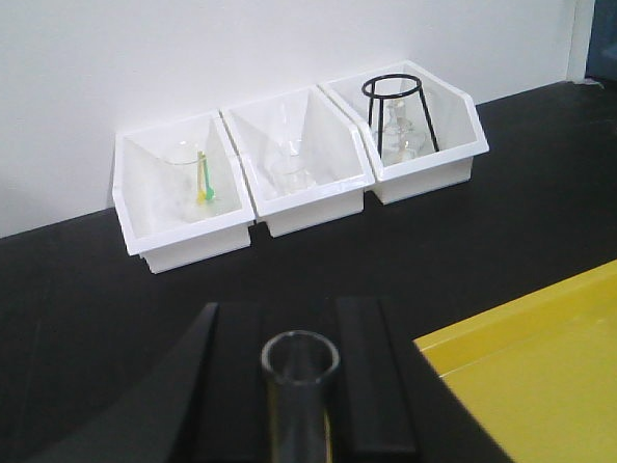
* **the yellow tray at <557, 389> depth (cm):** 44
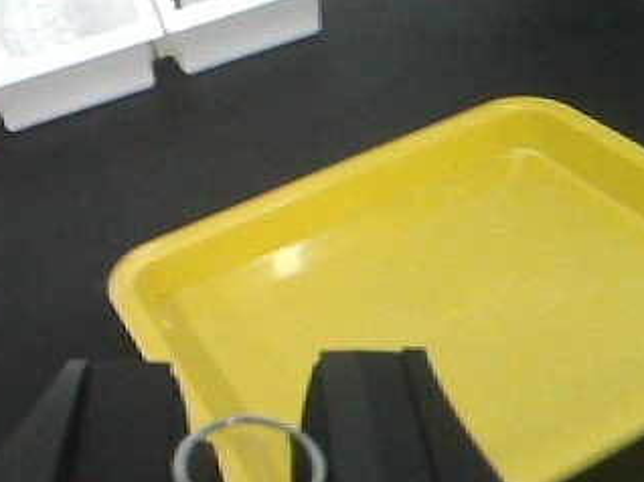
* **point <211, 167> depth (cm):** 74
